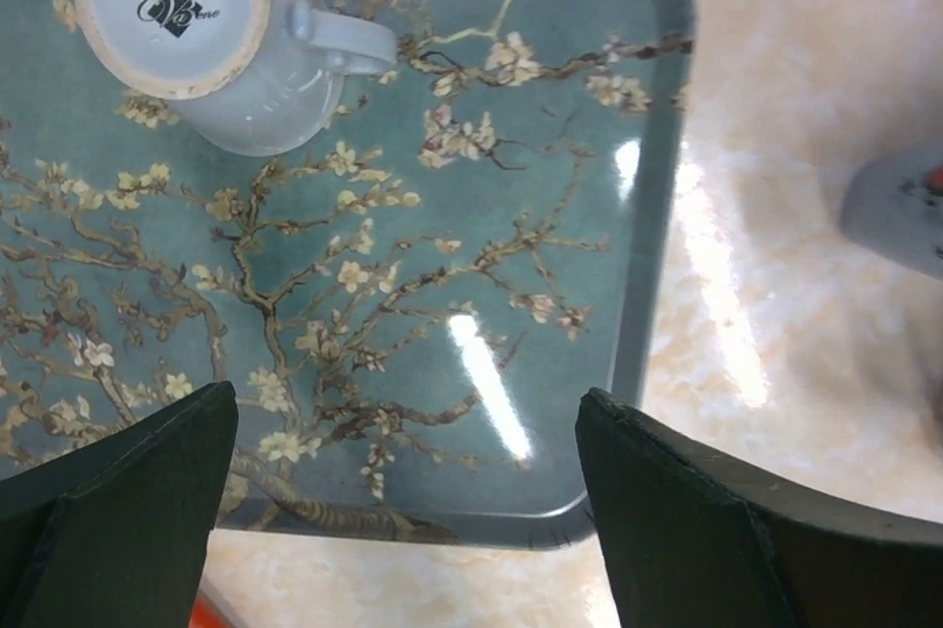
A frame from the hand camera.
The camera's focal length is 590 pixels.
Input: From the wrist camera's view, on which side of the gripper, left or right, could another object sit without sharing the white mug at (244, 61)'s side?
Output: Right.
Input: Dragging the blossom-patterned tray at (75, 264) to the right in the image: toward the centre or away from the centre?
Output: Toward the centre.
